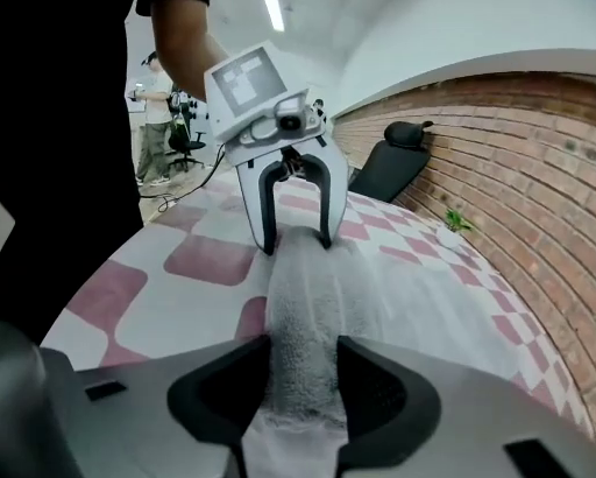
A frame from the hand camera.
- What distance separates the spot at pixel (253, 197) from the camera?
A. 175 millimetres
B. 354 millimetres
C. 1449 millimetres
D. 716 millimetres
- A
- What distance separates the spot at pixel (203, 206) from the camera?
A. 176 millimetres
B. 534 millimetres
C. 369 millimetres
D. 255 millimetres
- D
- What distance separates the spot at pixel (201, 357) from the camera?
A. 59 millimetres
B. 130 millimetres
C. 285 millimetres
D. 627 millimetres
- A
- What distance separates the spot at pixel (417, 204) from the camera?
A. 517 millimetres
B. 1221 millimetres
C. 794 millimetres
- C
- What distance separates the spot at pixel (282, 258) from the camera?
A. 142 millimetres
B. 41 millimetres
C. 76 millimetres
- A
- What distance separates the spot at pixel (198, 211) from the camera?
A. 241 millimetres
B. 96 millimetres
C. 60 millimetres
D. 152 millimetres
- A
